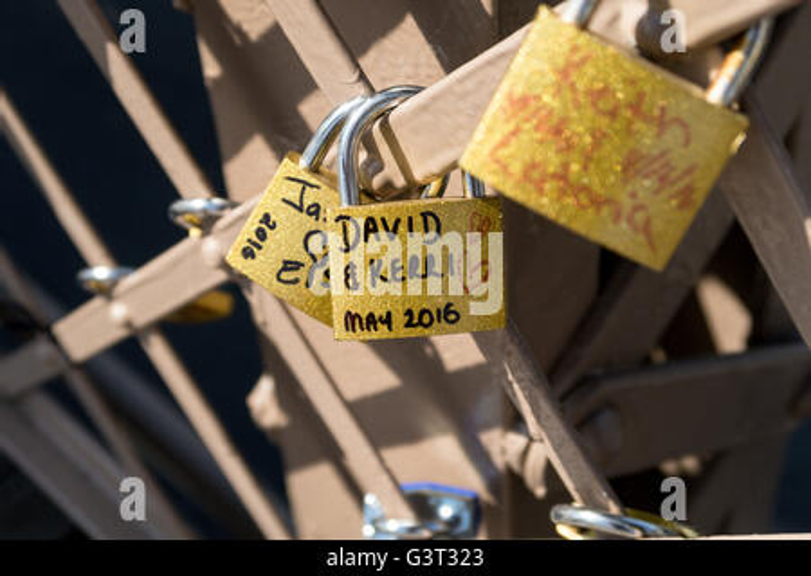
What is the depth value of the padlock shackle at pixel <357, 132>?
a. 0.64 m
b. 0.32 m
b. 0.32 m
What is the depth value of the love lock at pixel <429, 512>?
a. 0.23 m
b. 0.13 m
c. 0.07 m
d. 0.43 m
d. 0.43 m
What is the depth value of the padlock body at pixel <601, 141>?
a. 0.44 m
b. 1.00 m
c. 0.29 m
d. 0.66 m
c. 0.29 m
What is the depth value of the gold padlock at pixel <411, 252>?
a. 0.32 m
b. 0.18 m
a. 0.32 m
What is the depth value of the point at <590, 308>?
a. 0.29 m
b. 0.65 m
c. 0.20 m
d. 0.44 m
d. 0.44 m
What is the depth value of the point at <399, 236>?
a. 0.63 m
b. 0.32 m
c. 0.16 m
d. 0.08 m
b. 0.32 m
